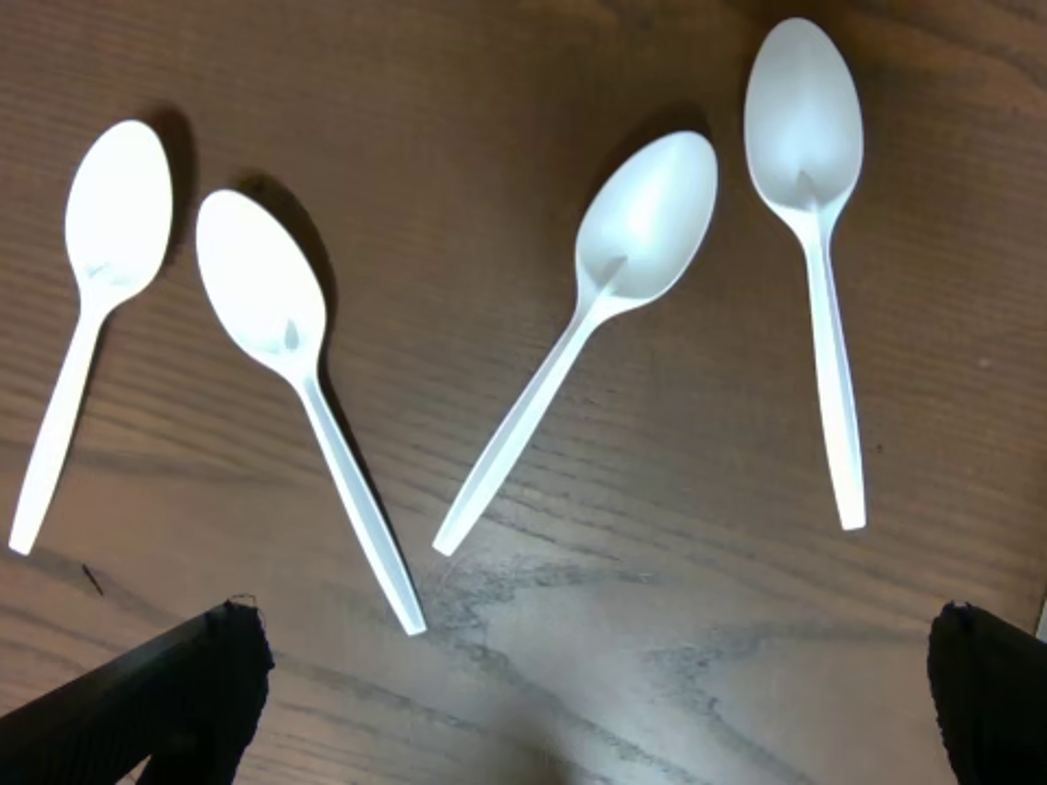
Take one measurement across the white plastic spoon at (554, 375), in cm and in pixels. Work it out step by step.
Real size ≈ 16.8 cm
Edges: (447, 555), (698, 136)
Size in pixels = sqrt((698 - 447)^2 + (555 - 136)^2) = 488 px
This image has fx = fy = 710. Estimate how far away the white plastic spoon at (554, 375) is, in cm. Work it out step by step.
Distance = focal length * real size / size in pixels = 710 * 16.8 / 488 = 24.4 cm
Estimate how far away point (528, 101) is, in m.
0.238
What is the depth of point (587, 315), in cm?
24.0
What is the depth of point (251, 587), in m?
0.263
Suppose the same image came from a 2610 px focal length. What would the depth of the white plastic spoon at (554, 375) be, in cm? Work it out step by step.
Distance = focal length * real size / size in pixels = 2610 * 16.8 / 488 = 89.9 cm
